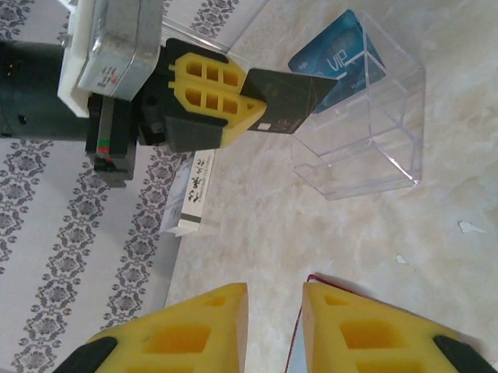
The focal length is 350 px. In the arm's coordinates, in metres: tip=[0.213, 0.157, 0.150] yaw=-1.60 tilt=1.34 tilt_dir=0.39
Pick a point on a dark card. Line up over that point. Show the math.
Dark card: pixel (292, 95)
Spot straight below the gripper: right of the image
Gap right in the image ≈ -0.043 m
Gap up in the image ≈ 0.144 m
Image right, in the arm's axes = (cos(yaw), sin(yaw)) = (cos(-1.60), sin(-1.60)) = (-0.029, -1.000)
Image up, in the arm's axes = (-sin(yaw), cos(yaw)) = (1.000, -0.029)
Move = gap right × image right + gap up × image up = -0.043 × (-0.029, -1.000) + 0.144 × (1.000, -0.029) = (0.145, 0.039) m
Goal = tip + move = (0.213, 0.157) + (0.145, 0.039) = (0.358, 0.196) m
Distance to move = √(0.145² + 0.039²) = 0.150 m
Lined up before moving (within 0.02 m)? 0.150 ≥ 0.02, so no
